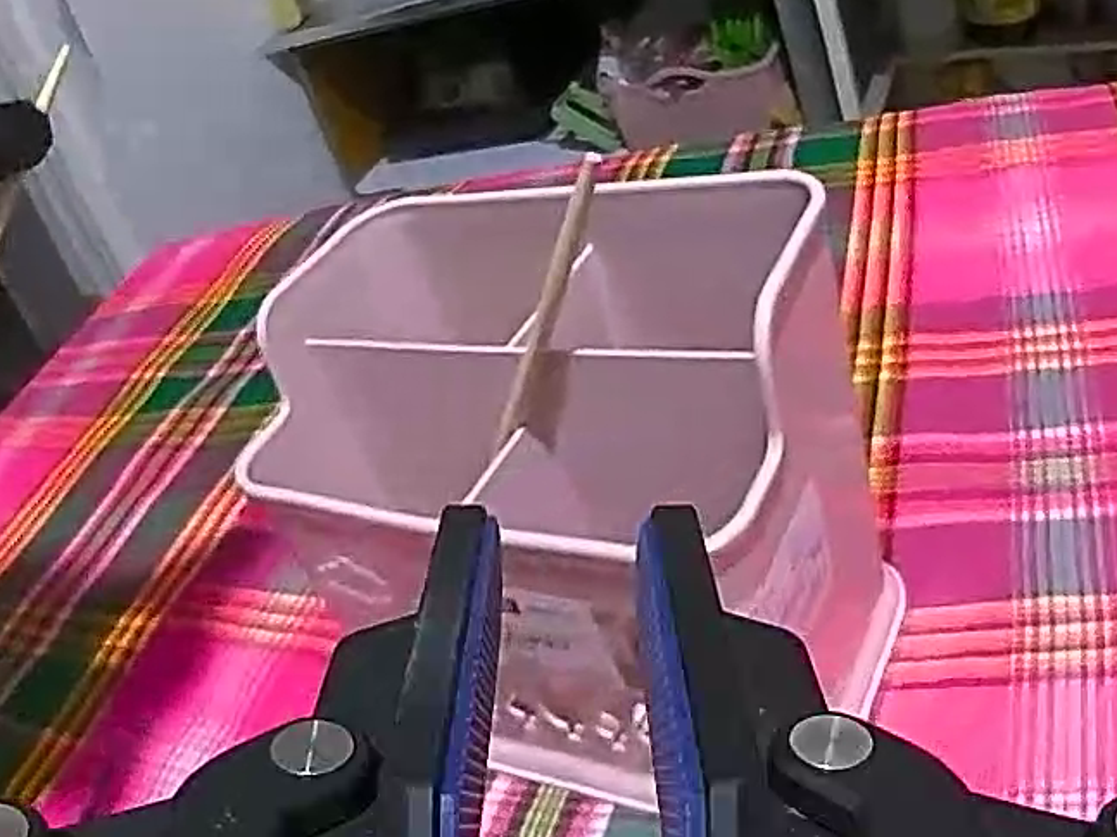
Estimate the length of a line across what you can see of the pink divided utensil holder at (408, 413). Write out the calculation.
Actual size ~ 17.6 cm
Edge pixels: (501, 190), (622, 803)
Size in the image = sqrt((622 - 501)**2 + (803 - 190)**2) = 625 px
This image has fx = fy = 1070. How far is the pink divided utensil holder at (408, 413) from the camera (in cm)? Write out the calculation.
Distance from the camera = focal length * actual size / size in the image = 1070 * 17.6 / 625 = 30.1 cm
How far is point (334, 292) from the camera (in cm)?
30.6
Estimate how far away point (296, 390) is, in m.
0.29
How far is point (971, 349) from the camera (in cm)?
38.5
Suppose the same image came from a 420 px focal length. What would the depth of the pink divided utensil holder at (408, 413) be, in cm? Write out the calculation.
Distance from the camera = focal length * actual size / size in the image = 420 * 17.6 / 625 = 11.8 cm
